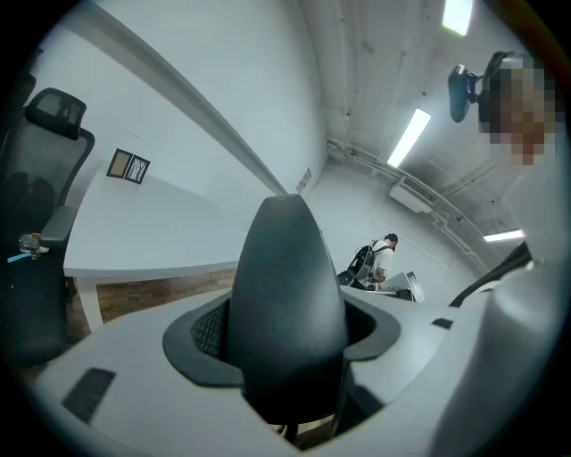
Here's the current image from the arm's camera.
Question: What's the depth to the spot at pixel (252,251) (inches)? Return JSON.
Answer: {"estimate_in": 4.0}

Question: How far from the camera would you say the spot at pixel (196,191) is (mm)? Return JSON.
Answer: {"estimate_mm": 1163}

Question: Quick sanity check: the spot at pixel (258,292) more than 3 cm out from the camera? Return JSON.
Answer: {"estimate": true}

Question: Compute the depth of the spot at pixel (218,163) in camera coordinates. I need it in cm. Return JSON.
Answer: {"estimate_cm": 120.5}

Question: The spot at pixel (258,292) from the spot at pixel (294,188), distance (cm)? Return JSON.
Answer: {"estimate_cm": 269.0}

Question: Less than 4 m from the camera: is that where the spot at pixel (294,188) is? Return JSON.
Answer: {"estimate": true}

